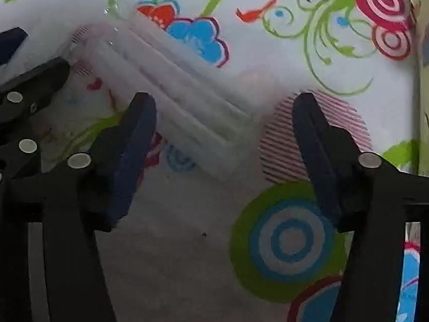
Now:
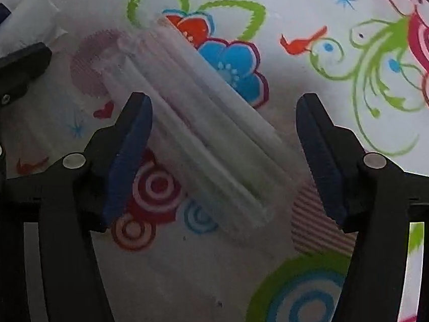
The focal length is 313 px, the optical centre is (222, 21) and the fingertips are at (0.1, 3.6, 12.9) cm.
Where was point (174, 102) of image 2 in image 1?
[150, 73]
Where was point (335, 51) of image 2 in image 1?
[285, 16]
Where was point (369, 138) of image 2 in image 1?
[323, 82]
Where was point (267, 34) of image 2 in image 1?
[224, 9]
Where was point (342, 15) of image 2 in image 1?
out of view
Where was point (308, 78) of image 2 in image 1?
[263, 39]
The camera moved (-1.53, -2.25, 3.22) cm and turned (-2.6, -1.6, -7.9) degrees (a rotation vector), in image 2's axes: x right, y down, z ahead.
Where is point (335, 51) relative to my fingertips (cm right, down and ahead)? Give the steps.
In image 1: (285, 16)
Lens distortion: too large to triangulate
Depth ≈ 16.2 cm
Right of the camera ≈ 6.1 cm
Down from the camera ≈ 1.7 cm
From the fingertips = (right, down, depth) − fingertips = (6.1, 1.7, 16.2) − (0.1, 3.6, 12.9) = (6.0, -1.9, 3.3) cm
Between the fingers? no
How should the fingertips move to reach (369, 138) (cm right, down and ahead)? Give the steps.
In image 1: (323, 82)
Lens distortion: too large to triangulate
Depth ≈ 13.1 cm
Right of the camera ≈ 7.1 cm
Down from the camera ≈ 5.6 cm
From the fingertips = (right, down, depth) − fingertips = (7.1, 5.6, 13.1) − (0.1, 3.6, 12.9) = (7.0, 2.0, 0.2) cm
Between the fingers? no
